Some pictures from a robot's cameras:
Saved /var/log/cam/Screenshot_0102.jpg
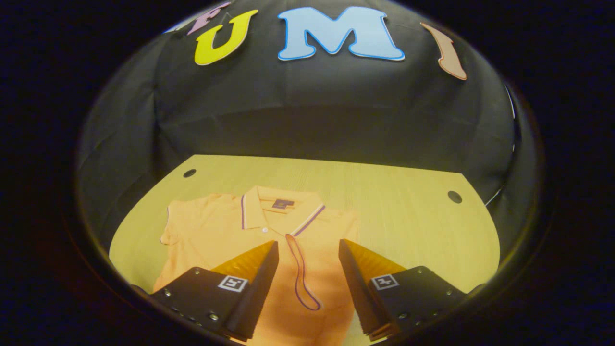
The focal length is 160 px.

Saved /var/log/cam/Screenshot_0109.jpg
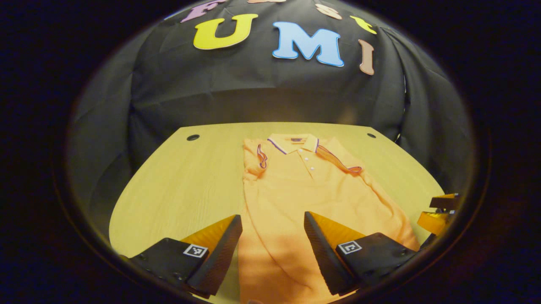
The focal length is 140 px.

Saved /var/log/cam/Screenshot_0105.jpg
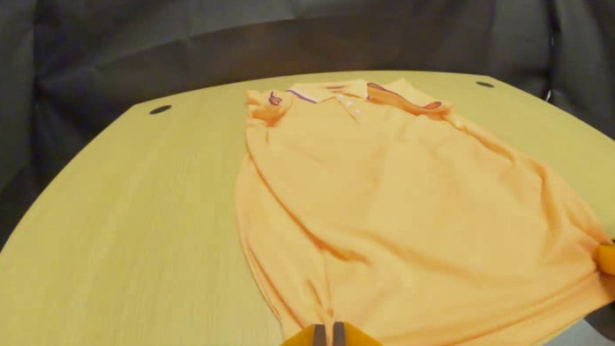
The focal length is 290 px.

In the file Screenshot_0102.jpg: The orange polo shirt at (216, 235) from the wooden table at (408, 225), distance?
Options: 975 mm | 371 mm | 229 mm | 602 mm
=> 371 mm
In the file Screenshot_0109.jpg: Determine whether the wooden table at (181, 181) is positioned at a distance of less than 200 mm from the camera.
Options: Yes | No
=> No
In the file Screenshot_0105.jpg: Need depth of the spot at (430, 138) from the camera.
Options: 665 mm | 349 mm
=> 349 mm
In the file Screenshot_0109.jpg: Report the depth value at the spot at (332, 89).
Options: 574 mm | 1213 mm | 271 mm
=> 574 mm
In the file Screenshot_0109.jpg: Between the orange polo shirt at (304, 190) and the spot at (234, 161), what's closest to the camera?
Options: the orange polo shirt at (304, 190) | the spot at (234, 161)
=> the orange polo shirt at (304, 190)
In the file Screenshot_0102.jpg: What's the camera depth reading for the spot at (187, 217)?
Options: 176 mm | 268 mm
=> 268 mm
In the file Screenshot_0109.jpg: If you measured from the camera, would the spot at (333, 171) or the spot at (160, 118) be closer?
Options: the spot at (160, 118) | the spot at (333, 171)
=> the spot at (333, 171)
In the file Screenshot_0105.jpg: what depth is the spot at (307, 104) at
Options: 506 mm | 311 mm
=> 506 mm
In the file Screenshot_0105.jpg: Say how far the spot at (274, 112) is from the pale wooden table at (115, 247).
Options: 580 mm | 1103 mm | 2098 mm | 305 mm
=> 305 mm
